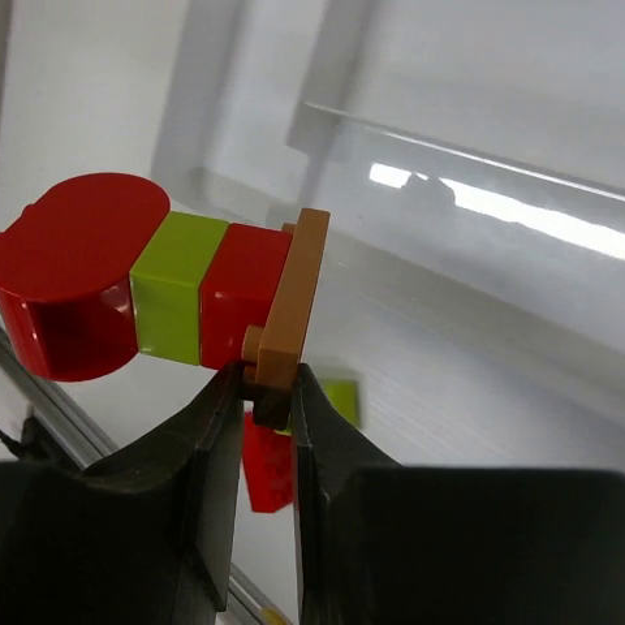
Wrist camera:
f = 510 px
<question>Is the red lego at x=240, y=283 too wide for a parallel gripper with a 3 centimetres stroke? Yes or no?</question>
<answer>No</answer>
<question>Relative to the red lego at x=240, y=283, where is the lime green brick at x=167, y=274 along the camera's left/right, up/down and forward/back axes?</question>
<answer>1.9 centimetres to the left, 0.2 centimetres up and 0.1 centimetres back</answer>
